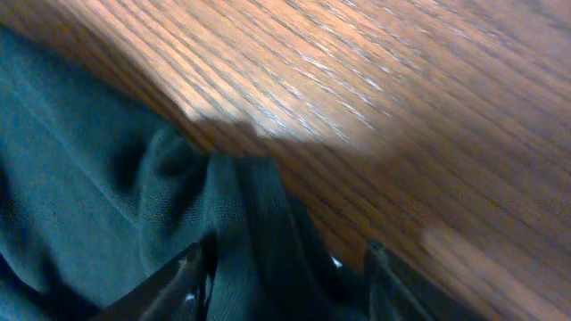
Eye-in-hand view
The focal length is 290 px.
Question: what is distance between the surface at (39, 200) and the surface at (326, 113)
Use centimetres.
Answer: 17.0 cm

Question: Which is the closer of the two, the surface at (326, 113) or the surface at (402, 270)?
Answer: the surface at (402, 270)

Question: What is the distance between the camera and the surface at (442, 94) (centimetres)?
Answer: 10.5 cm

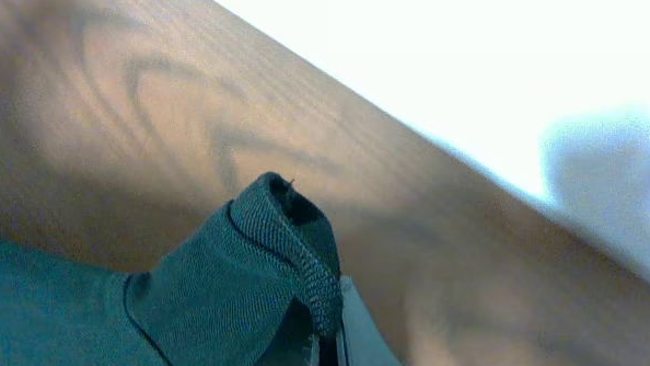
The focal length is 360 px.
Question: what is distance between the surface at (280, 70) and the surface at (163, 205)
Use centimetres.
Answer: 14.2 cm

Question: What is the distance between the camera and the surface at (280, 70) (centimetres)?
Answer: 29.6 cm

